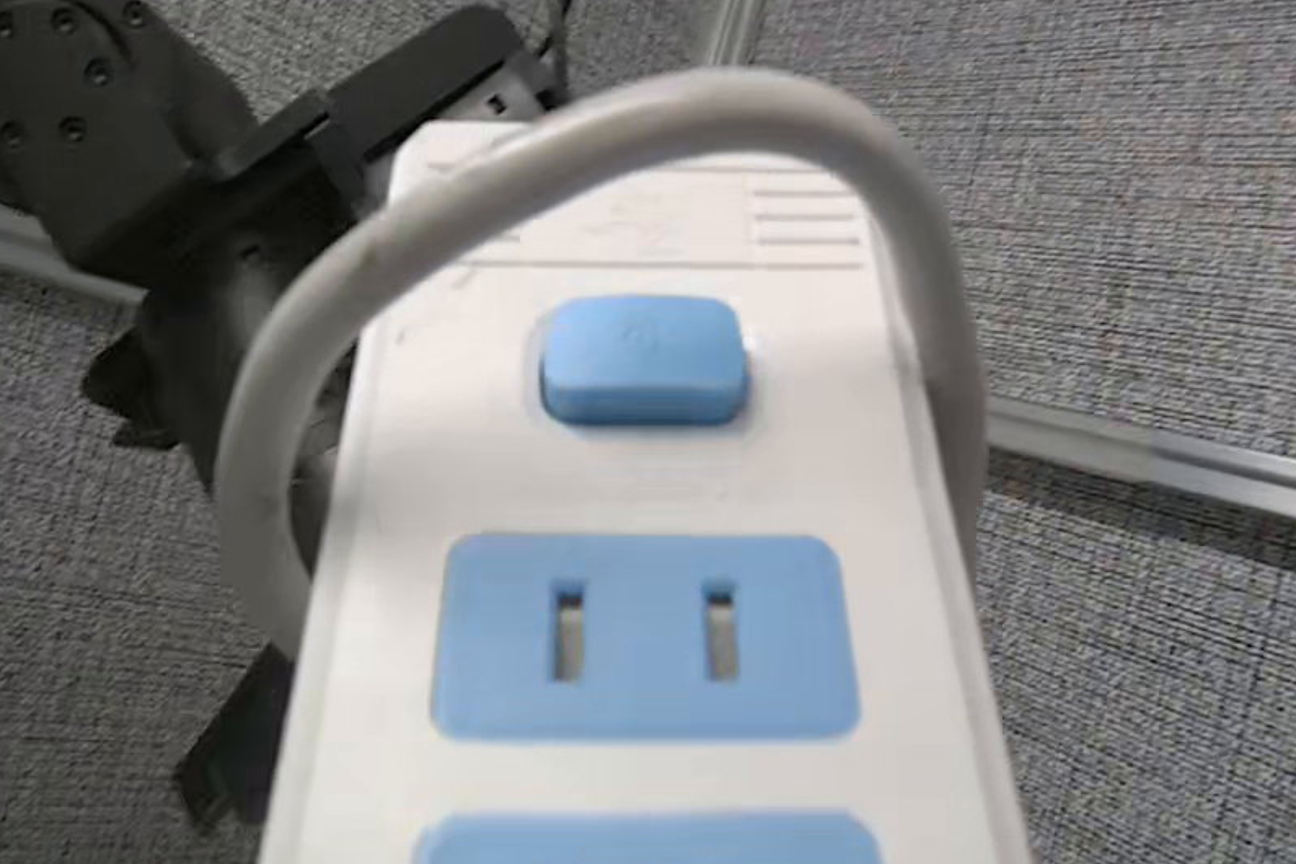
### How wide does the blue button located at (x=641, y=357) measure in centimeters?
1.3 cm

